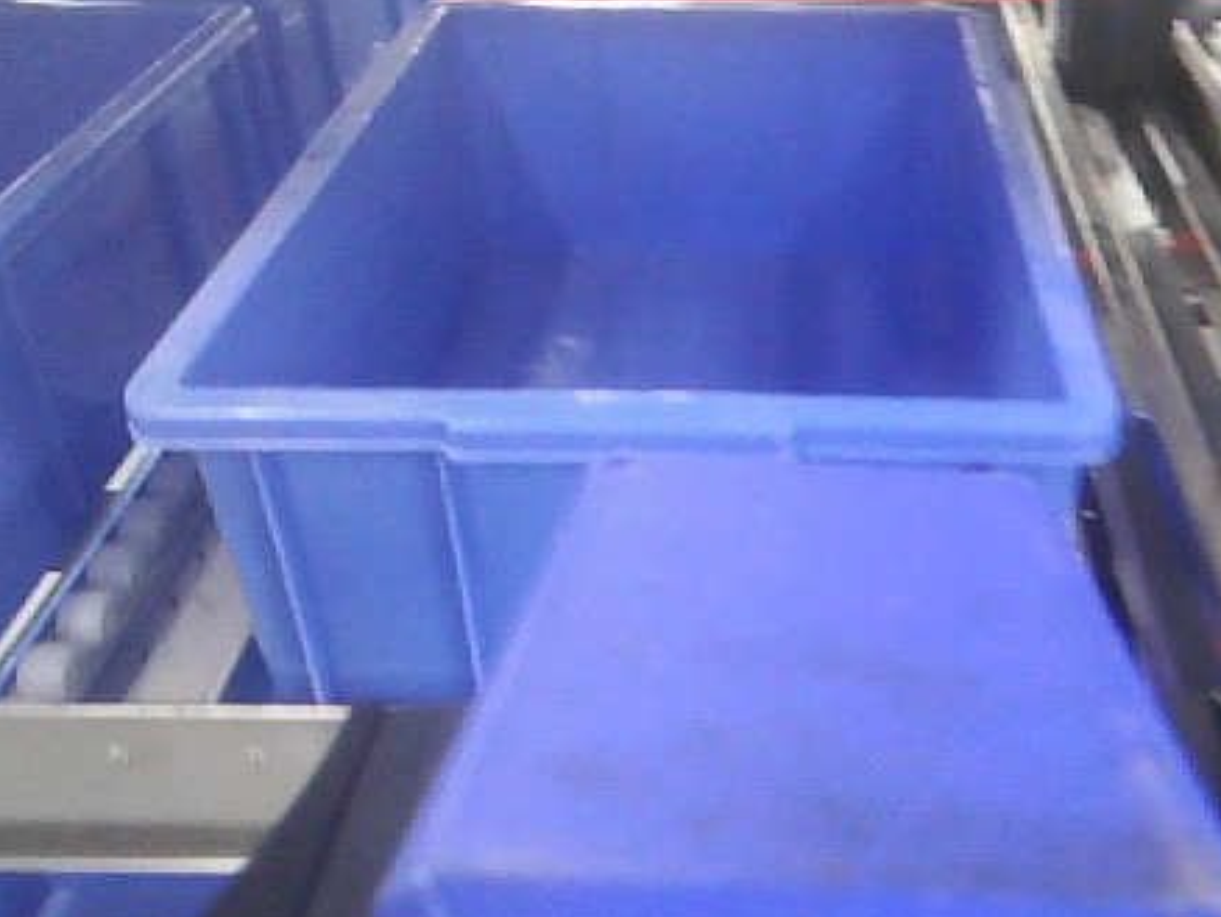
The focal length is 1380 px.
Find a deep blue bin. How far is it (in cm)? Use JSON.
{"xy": [818, 826], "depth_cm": 7.2}
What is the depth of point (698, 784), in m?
0.07
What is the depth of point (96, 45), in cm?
84.1
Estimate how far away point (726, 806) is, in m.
0.07
